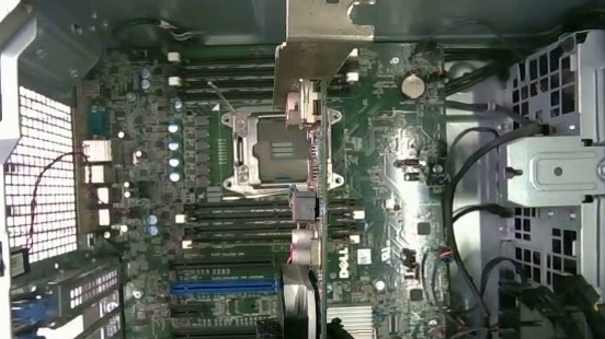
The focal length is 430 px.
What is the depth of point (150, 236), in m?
0.372
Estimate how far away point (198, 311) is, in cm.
37.3
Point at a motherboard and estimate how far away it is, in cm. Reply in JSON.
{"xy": [198, 226], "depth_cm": 36.9}
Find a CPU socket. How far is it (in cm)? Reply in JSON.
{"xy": [274, 152], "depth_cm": 36.8}
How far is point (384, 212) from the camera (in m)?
0.374
